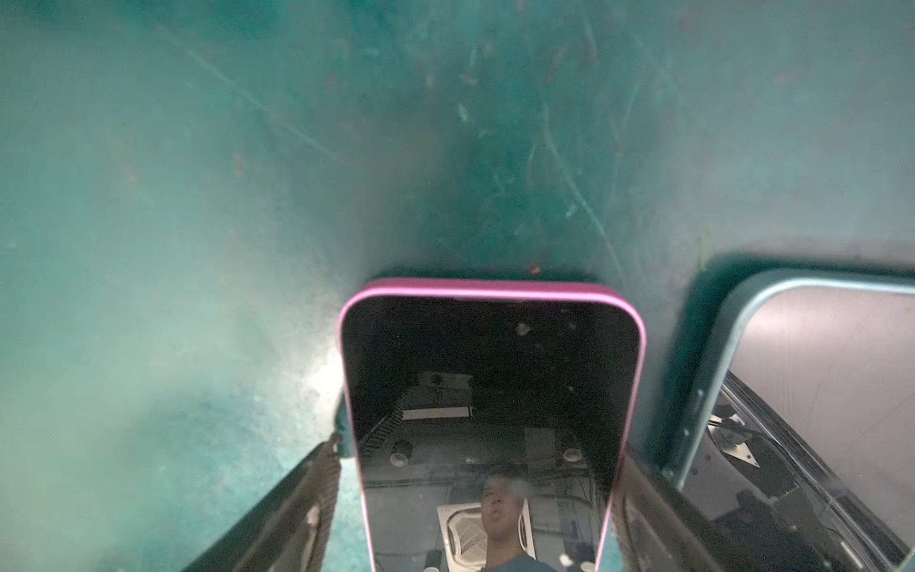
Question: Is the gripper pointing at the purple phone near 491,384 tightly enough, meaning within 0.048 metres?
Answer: Yes

